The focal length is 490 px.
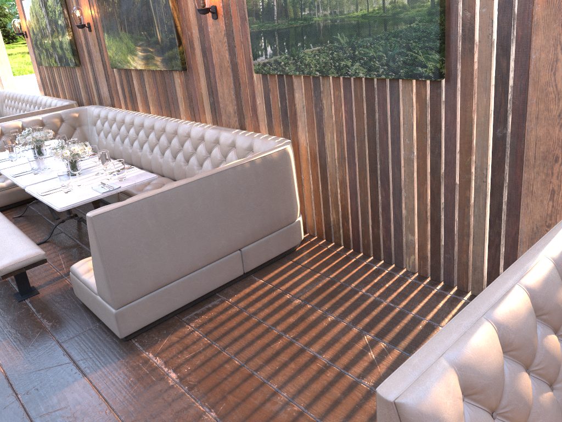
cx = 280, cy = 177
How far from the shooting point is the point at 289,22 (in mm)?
3446

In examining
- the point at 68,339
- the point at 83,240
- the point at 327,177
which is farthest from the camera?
the point at 83,240

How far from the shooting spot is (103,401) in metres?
2.52

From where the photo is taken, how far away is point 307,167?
387 centimetres

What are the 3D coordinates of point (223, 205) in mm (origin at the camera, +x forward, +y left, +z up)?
(3265, 389, -185)

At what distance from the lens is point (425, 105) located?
2909mm

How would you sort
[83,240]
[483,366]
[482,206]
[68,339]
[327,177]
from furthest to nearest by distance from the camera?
[83,240] > [327,177] > [68,339] > [482,206] > [483,366]

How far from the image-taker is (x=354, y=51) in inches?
122

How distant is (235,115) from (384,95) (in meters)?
1.66

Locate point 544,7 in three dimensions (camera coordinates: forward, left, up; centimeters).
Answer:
(228, -124, 80)

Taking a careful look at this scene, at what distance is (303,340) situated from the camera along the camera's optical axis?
2815 mm

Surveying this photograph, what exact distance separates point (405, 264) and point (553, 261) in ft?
5.35

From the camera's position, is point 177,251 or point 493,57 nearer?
point 493,57

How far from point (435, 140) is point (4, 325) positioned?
3089 mm

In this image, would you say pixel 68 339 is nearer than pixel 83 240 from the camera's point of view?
Yes

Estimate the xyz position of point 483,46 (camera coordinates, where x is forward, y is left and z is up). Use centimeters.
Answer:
(255, -106, 69)

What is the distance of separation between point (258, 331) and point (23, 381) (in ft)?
4.43

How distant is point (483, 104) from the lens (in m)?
2.64

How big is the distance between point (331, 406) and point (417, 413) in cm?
122

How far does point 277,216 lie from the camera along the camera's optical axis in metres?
3.62

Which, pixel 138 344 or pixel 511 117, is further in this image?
pixel 138 344

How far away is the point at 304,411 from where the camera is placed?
2.33 m

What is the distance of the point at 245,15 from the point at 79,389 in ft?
9.39
